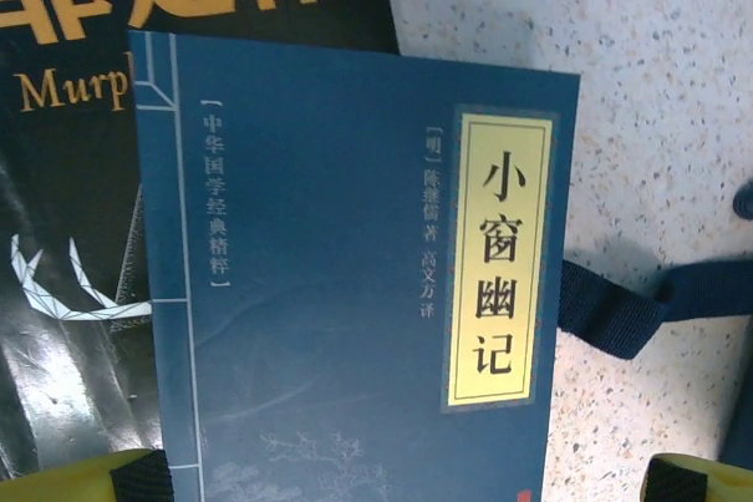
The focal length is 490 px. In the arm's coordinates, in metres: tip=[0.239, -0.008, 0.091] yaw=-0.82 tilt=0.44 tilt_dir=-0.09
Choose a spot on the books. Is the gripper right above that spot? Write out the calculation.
Books: pixel (346, 336)
Spot straight below the gripper: (340, 379)
Gap right in the picture ≈ 0.002 m
Gap up in the picture ≈ 0.014 m
Picture right, in the arm's axes = (cos(yaw), sin(yaw)) = (cos(-0.82), sin(-0.82)) = (0.682, -0.731)
Picture up, in the arm's axes = (-sin(yaw), cos(yaw)) = (0.731, 0.682)
Move = gap right × picture right + gap up × picture up = 0.002 × (0.682, -0.731) + 0.014 × (0.731, 0.682) = (0.012, 0.008) m
Goal = tip + move = (0.239, -0.008) + (0.012, 0.008) = (0.251, 0.000) m
Length of the move = √(0.012² + 0.008²) = 0.014 m
Lined up (within 0.02 m)? 0.014 < 0.02, so yes
